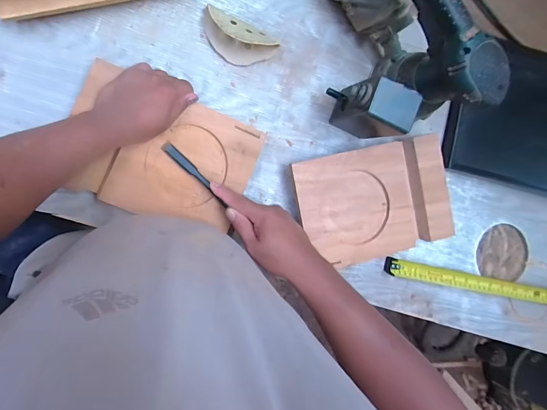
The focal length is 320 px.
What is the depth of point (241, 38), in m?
0.443
